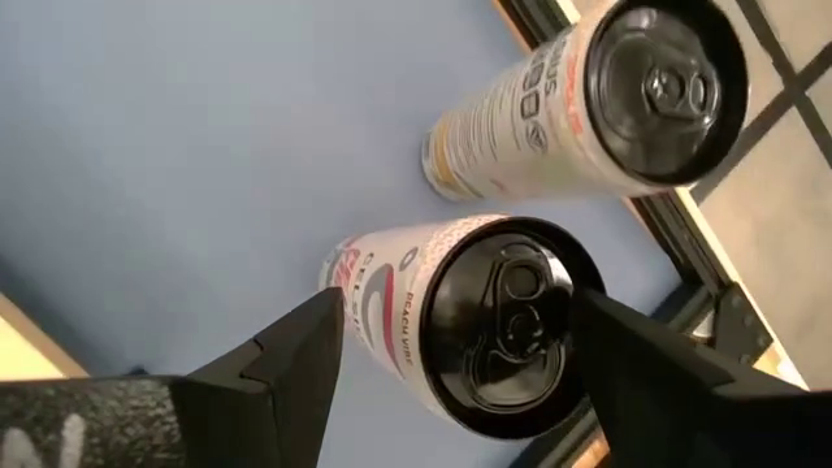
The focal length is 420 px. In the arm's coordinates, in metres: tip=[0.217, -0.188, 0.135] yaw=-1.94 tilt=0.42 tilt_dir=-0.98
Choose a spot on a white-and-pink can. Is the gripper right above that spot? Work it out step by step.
White-and-pink can: at (501, 326)
Where the gripper would land: (463, 309)
Gap right in the picture ≈ 0.004 m
Gap up in the picture ≈ -0.002 m
Picture right, in the arm's axes = (cos(yaw), sin(yaw)) = (cos(-1.94), sin(-1.94)) = (-0.361, -0.933)
Picture up, in the arm's axes = (-sin(yaw), cos(yaw)) = (0.933, -0.361)
Move = gap right · picture right + gap up · picture up = 0.004 · (-0.361, -0.933) + (-0.002) · (0.933, -0.361) = (-0.003, -0.003) m
New position = tip + move = (0.217, -0.188) + (-0.003, -0.003) = (0.214, -0.191) m
Length of the move = √((-0.003)² + (-0.003)²) = 0.004 m
Lined up (within 0.02 m)? 0.004 < 0.02, so yes
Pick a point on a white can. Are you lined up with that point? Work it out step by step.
White can: at (611, 91)
Where the gripper would land: (463, 309)
Gap right in the picture ≈ 0.040 m
Gap up in the picture ≈ 0.058 m
Picture right, in the arm's axes = (cos(yaw), sin(yaw)) = (cos(-1.94), sin(-1.94)) = (-0.361, -0.933)
Picture up, in the arm's axes = (-sin(yaw), cos(yaw)) = (0.933, -0.361)
Move = gap right · picture right + gap up · picture up = 0.040 · (-0.361, -0.933) + 0.058 · (0.933, -0.361) = (0.040, -0.058) m
New position = tip + move = (0.217, -0.188) + (0.040, -0.058) = (0.257, -0.246) m
Length of the move = √(0.040² + (-0.058)²) = 0.070 m
Lined up (within 0.02 m)? 0.070 ≥ 0.02, so no
